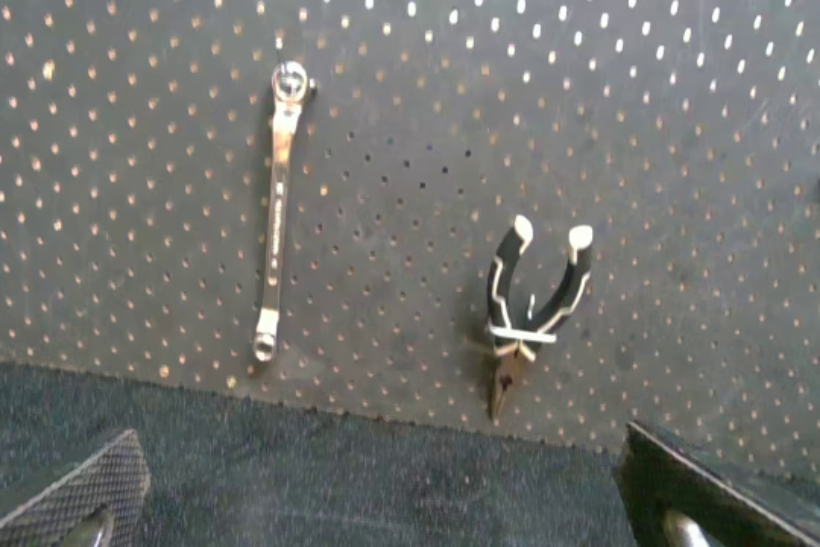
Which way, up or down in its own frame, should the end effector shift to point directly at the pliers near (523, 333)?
down
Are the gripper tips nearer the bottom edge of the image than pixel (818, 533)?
No
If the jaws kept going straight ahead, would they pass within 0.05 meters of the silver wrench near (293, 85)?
No
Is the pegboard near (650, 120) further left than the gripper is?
No
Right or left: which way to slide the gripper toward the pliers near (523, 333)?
right
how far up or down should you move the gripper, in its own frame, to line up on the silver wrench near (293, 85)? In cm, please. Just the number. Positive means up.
4.4
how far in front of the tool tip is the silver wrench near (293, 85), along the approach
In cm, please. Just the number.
23.6
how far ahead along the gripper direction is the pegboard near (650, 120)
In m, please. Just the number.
0.263
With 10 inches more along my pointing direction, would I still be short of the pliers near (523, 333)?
No
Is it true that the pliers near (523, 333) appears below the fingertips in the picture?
No
